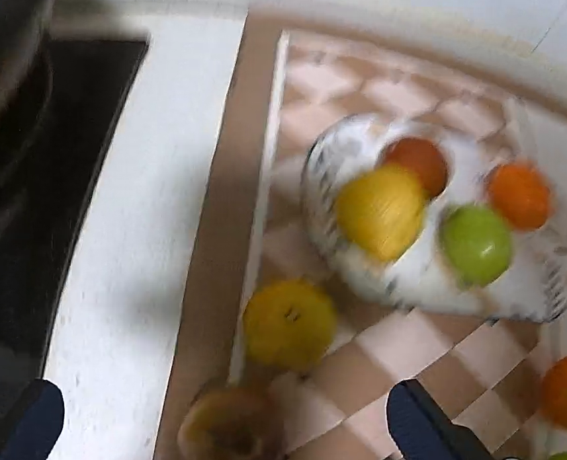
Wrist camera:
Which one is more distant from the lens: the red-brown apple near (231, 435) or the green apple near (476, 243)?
green apple
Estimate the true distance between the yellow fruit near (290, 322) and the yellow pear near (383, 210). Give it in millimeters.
93
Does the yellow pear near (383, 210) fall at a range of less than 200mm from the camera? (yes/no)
no
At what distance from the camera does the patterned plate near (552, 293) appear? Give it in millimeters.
309
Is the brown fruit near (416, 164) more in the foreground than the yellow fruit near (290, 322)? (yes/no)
no
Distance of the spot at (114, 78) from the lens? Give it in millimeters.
345
